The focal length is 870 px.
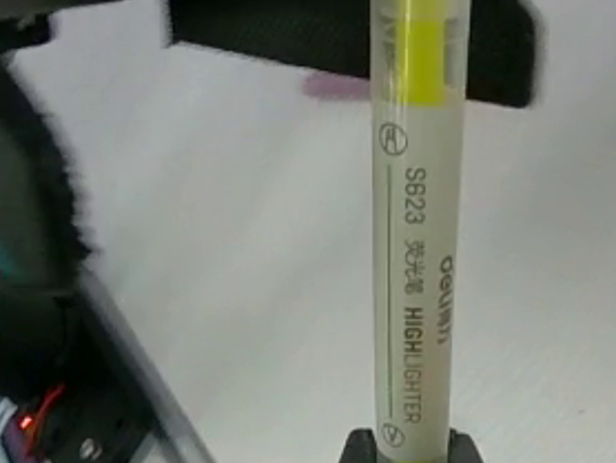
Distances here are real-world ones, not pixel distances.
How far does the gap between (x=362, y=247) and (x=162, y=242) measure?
0.482ft

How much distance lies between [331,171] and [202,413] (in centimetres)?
13.2

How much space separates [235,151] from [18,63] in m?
0.289

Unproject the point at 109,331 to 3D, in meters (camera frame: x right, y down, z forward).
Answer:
(-0.109, 0.056, 0.497)

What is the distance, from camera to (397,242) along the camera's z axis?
96mm

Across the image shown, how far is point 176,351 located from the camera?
0.451m

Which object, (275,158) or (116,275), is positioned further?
(116,275)

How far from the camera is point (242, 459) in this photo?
394mm

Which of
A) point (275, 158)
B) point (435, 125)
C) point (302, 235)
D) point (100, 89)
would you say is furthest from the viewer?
point (100, 89)

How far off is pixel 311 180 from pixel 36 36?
0.251 meters

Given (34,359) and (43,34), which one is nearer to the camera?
(43,34)

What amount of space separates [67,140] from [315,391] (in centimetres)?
29.9

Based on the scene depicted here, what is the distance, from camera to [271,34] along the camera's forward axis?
15.7 cm

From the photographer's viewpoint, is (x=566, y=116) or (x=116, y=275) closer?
(x=566, y=116)

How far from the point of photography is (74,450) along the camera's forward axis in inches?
18.45

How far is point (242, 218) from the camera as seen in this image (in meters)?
0.446

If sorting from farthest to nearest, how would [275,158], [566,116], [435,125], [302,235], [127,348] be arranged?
[127,348] → [275,158] → [302,235] → [566,116] → [435,125]

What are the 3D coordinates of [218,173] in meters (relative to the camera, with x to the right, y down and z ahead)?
(-0.046, -0.029, 0.471)

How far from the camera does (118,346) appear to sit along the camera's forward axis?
48.7 centimetres

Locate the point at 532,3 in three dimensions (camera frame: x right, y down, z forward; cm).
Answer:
(9.2, -9.3, 35.7)

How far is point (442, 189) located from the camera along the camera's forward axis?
9.3 cm

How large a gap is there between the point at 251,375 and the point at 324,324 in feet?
0.160

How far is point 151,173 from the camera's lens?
1.690 ft
